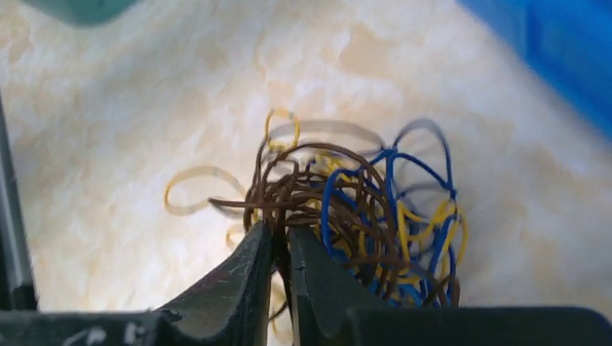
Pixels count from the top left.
Pixel (115, 14): less than 0.21 m from camera? Answer yes or no.
No.
camera to pixel (233, 50) longer than camera to pixel (485, 243)? Answer yes or no.
Yes.
quick check: pixel (406, 269) or pixel (125, 22) closer to cam?
Pixel (406, 269).
Pixel (535, 233) is how far from the camera?
~0.177 m.
Between pixel (233, 50) and pixel (485, 243), what's the distance?
~0.178 m.
How far is it from pixel (115, 14) over to pixel (535, 233)?
~0.306 m.
